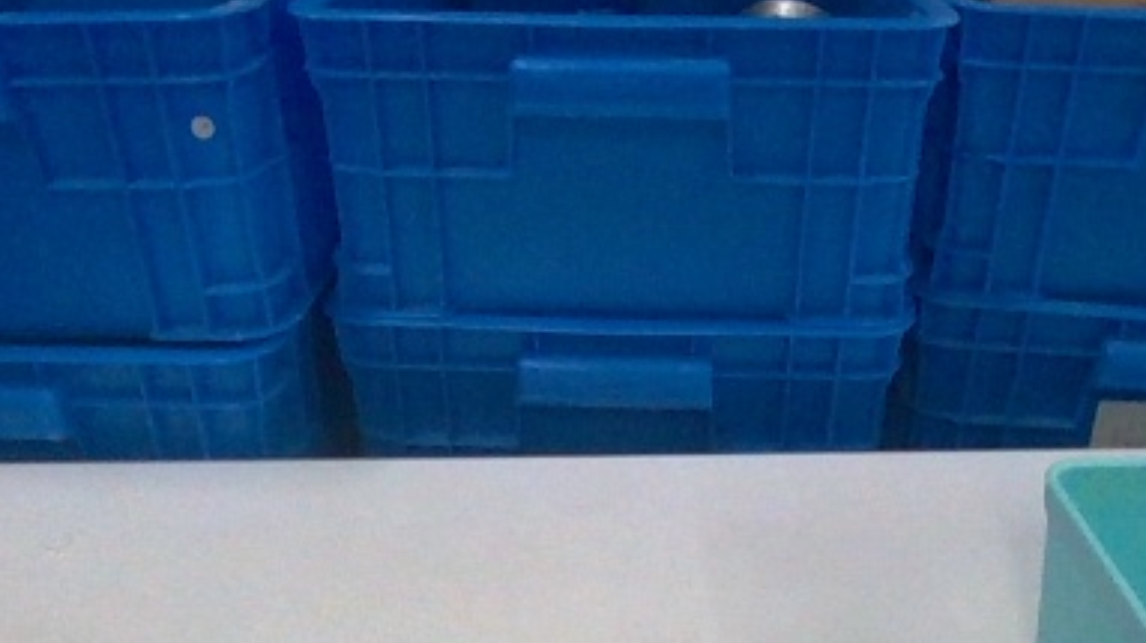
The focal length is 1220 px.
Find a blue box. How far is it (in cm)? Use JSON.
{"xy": [686, 160], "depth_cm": 59.2}
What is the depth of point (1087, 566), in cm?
37.9
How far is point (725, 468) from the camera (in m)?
0.609
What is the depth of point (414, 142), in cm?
59.0
